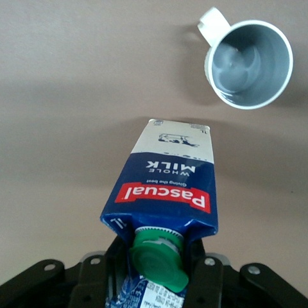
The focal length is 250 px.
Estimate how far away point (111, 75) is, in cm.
34.2
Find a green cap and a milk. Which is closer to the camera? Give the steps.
Green cap: pixel (159, 257), depth ≈ 12.9 cm
Milk: pixel (166, 186), depth ≈ 16.1 cm
Comparison: 12.9 < 16.1
Closer: green cap
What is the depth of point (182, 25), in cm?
31.6
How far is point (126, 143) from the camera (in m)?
0.38
